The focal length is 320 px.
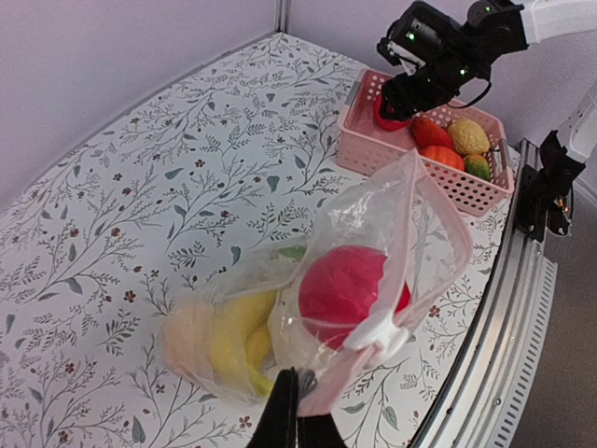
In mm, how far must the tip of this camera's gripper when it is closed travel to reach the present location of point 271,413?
27

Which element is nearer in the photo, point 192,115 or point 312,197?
point 312,197

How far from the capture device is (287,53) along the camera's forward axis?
2.345 feet

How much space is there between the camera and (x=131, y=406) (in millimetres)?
288

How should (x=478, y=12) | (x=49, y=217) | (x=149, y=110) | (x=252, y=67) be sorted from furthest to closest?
1. (x=252, y=67)
2. (x=149, y=110)
3. (x=49, y=217)
4. (x=478, y=12)

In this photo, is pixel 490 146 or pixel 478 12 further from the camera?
pixel 490 146

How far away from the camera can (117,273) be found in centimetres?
37.6

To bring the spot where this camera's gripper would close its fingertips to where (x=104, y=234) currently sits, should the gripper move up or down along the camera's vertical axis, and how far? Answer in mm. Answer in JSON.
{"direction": "up", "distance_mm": 30}

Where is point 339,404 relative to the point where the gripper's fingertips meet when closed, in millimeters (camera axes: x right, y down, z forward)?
(48, 155, 220)

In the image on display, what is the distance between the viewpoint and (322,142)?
539 millimetres

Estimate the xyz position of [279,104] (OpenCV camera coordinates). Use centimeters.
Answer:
(-3.2, -22.5, 59.2)

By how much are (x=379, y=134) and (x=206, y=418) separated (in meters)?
0.523

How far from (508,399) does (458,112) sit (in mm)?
499

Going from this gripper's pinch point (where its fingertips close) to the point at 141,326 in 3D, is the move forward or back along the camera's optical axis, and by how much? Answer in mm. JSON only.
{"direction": "forward", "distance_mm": 249}

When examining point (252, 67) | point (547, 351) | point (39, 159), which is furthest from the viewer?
point (252, 67)

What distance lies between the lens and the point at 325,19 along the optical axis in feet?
2.430

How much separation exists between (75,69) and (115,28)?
0.344 ft

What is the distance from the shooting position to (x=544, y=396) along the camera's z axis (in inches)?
12.25

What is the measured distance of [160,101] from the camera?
579 millimetres

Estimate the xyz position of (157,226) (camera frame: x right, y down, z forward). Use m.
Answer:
(-0.196, 0.010, 0.422)

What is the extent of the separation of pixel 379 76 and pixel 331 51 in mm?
260

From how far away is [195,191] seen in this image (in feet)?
1.510

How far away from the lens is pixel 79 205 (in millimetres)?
429

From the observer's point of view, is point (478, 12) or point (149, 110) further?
point (149, 110)

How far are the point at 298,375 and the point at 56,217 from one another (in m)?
0.505

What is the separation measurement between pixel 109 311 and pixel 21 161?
1.138 ft

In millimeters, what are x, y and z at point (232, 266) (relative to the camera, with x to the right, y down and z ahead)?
(-81, 60, 399)
